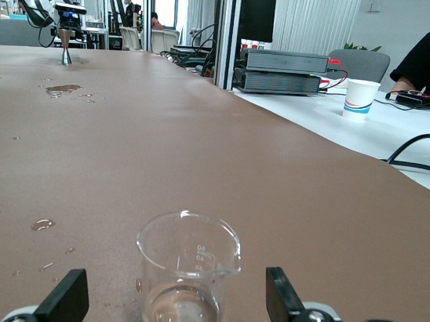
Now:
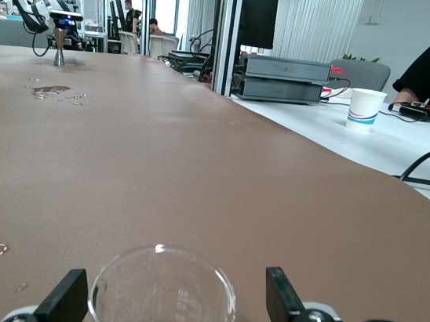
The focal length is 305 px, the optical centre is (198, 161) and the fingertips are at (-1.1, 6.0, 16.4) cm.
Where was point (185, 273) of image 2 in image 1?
[202, 232]
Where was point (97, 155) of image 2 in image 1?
[114, 147]
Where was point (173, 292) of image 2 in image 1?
[192, 248]
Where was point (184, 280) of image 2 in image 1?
[202, 237]
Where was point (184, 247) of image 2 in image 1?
[200, 213]
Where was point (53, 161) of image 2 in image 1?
[77, 153]
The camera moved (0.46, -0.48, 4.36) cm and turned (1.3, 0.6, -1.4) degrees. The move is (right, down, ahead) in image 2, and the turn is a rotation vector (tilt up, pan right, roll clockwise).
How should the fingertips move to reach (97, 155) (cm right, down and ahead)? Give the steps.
Match in image 1: (114, 147)
Lens distortion: small
Without the rotation = (114, 147) rotated by (-1.3, -0.6, 1.4) degrees = (111, 152)
Parallax in x = 111 - 97 = 14 px
Pixels from centre = 111 - 198 = -87 px
Depth = (focal length × move right - pixels from centre × move ahead) / parallax = (305 × 0.46 - (-87) × 4.36) / 14 = (140.3 - (-379.32)) / 14 = 519.62 / 14 = 37.1 cm
Right of the camera = (x - centre x) × depth / focal length = (97 - 198) × 37.1 / 305 = -12.3 cm
Down from the camera = (y - centre y) × depth / focal length = (155 - 161) × 37.1 / 305 = -0.7 cm
From the fingertips = (right, down, depth) - fingertips = (-12.3, -0.7, 37.1) - (-1.1, 6.0, 16.4) = (-11.2, -6.7, 20.7) cm
If I closed now, would that point be between the fingertips? no
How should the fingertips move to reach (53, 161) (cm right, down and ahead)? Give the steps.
Match in image 1: (77, 153)
Lens distortion: small
Without the rotation = (77, 153) rotated by (-1.3, -0.6, 1.4) degrees = (73, 157)
Parallax in x = 73 - 53 = 20 px
Pixels from centre = 73 - 198 = -125 px
Depth = (focal length × move right - pixels from centre × move ahead) / parallax = (305 × 0.46 - (-125) × 4.36) / 20 = (140.3 - (-545)) / 20 = 685.3 / 20 = 34.3 cm
Right of the camera = (x - centre x) × depth / focal length = (53 - 198) × 34.3 / 305 = -16.3 cm
Down from the camera = (y - centre y) × depth / focal length = (161 - 161) × 34.3 / 305 = 0.0 cm
From the fingertips = (right, down, depth) - fingertips = (-16.3, 0.0, 34.3) - (-1.1, 6.0, 16.4) = (-15.2, -6.0, 17.9) cm
If I closed now, would that point be between the fingertips? no
